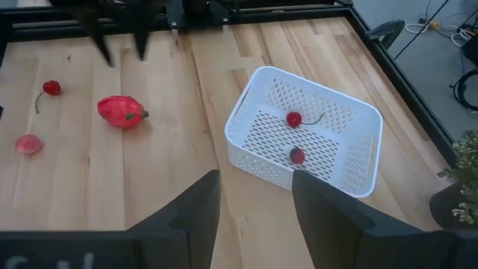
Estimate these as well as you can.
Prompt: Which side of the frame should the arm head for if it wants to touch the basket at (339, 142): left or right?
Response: right

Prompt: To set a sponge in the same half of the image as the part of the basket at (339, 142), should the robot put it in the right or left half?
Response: right

